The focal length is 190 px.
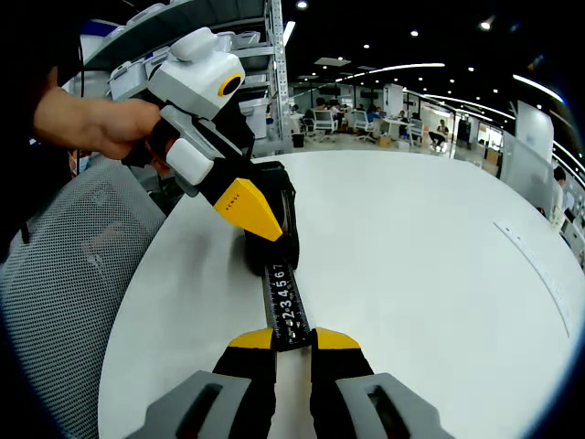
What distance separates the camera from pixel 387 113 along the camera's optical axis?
4.362 meters

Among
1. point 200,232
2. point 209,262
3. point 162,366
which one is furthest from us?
point 200,232

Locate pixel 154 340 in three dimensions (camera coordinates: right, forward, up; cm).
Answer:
(-11.9, 11.2, -9.2)

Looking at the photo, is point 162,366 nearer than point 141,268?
Yes

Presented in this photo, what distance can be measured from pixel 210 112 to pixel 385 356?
0.243 meters

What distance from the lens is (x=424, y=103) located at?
3826 millimetres

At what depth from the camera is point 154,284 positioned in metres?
0.163

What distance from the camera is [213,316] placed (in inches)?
5.42

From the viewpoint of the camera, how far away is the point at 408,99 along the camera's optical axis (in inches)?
163.40

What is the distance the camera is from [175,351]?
10.9 centimetres

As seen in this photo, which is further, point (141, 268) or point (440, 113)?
point (440, 113)

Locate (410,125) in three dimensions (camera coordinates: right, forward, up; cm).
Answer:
(296.2, 377.6, 274.6)

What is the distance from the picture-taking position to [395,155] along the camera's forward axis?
50.8 cm

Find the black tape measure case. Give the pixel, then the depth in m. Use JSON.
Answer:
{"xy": [285, 250], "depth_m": 0.162}

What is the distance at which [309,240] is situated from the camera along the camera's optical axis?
20.7cm

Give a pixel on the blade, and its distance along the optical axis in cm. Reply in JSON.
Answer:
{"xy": [285, 302], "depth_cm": 12.9}

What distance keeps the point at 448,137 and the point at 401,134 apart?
1349 mm

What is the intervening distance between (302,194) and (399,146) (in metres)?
4.580

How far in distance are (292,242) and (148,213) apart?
26.9cm
